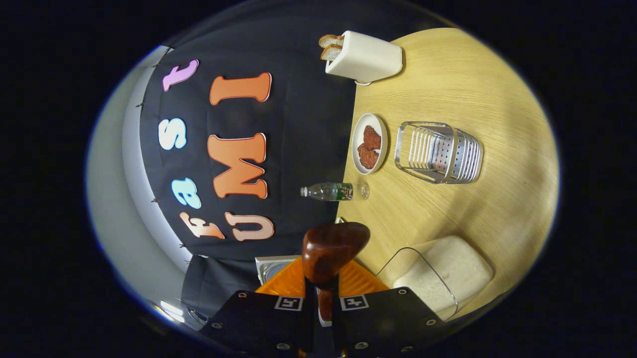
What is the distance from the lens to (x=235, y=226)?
0.92m

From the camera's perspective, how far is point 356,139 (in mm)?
554

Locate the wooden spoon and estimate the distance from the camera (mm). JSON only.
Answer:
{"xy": [332, 248], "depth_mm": 73}

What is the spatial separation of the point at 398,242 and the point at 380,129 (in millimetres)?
357

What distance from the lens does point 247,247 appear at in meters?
1.04

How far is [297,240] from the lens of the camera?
3.598 feet

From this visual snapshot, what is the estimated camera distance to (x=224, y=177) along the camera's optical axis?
2.362ft

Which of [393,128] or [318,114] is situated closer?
[393,128]

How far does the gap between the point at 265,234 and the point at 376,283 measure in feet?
3.47

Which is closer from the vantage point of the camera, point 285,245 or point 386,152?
point 386,152

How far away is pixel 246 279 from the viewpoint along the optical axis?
1.08 m

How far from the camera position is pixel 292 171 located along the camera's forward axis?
0.78m

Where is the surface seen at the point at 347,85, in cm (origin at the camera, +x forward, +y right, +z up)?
(58.6, 12.4, 49.3)

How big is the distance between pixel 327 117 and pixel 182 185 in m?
0.91

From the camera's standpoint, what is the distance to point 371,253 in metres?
0.48

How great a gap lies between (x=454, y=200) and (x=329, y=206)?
78.2 cm

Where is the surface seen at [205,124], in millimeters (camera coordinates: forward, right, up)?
(567, -538, 309)

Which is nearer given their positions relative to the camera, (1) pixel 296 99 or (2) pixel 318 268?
(2) pixel 318 268
